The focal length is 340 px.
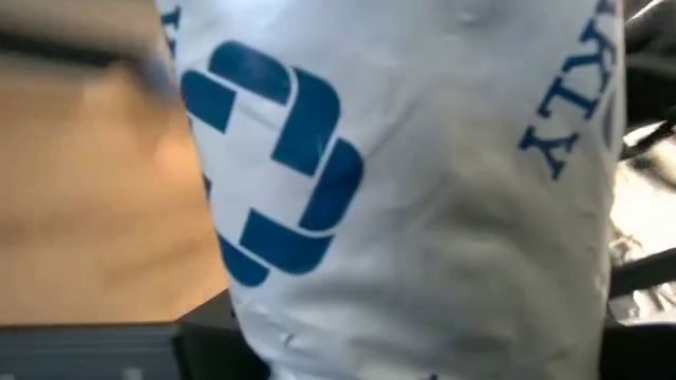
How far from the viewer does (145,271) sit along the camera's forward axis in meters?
0.295

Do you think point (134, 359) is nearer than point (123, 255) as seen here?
Yes

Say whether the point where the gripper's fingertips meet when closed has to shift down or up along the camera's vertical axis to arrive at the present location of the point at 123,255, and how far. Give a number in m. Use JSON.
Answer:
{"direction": "down", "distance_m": 0.034}

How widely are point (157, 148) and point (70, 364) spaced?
1.244ft

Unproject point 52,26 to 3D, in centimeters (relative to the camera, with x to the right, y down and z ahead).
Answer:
(-23.8, -13.7, 27.9)

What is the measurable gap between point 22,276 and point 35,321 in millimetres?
31

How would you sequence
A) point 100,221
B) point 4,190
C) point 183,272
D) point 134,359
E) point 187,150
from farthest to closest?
point 187,150 → point 183,272 → point 100,221 → point 4,190 → point 134,359

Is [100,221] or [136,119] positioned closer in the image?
[100,221]

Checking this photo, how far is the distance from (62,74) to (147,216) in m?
0.152

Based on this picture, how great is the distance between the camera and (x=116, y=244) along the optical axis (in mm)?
285

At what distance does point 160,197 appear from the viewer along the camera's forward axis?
342 mm

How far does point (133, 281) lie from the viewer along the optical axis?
28.3 cm

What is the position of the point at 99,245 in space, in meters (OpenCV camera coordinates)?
(-0.195, 0.042, 0.273)

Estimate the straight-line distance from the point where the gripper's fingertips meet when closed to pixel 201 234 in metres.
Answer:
0.302

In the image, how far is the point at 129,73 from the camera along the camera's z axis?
38.0 cm

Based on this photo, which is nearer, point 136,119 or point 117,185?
point 117,185

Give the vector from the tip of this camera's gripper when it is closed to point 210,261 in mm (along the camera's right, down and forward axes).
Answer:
(-148, 53, 251)

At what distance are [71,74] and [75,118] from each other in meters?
0.051

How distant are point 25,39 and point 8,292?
19.2 cm

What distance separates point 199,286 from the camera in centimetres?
33.3

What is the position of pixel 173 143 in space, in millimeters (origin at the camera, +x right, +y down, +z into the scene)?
(-192, -58, 391)

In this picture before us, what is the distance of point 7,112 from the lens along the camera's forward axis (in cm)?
26.1

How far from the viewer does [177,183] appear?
37.0cm

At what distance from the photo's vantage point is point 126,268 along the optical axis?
0.927 feet

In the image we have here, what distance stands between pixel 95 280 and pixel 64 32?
0.692 ft

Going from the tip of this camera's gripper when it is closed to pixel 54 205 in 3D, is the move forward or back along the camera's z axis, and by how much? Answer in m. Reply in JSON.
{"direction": "forward", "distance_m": 0.149}

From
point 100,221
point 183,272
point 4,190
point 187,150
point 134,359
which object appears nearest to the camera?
point 134,359
